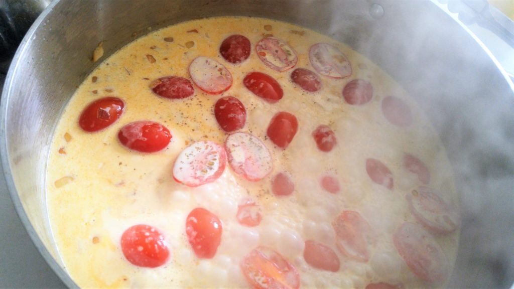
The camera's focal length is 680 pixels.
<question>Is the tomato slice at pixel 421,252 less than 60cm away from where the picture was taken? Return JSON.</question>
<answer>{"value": true}</answer>
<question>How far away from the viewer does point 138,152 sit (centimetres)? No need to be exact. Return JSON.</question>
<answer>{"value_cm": 35}</answer>
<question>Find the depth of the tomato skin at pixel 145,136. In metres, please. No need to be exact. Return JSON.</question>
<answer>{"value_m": 0.35}</answer>
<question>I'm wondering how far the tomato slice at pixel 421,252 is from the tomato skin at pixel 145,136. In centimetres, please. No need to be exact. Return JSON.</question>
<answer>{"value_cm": 15}</answer>
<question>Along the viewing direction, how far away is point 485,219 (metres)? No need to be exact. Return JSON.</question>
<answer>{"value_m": 0.35}</answer>
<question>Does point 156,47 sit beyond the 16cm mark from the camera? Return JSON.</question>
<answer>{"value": true}</answer>
